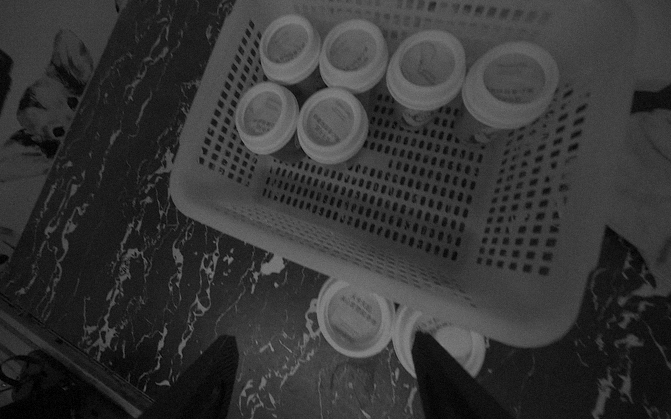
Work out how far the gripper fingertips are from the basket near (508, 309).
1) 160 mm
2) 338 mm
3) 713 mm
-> 1
